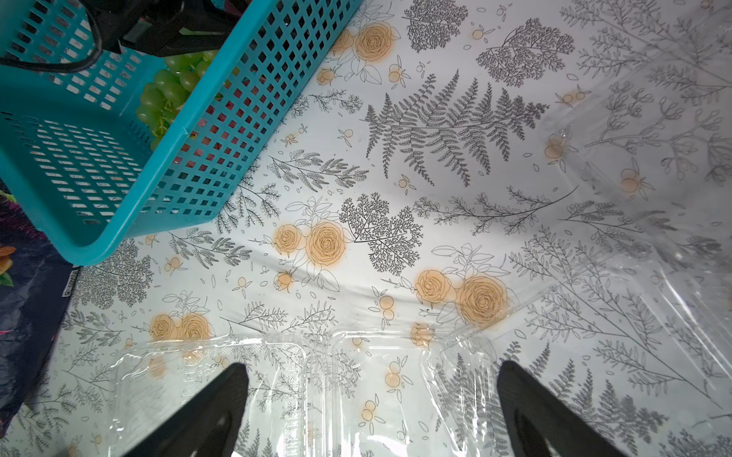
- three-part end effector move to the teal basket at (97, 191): left by 24.5 cm / up by 1.5 cm / forward by 15.5 cm
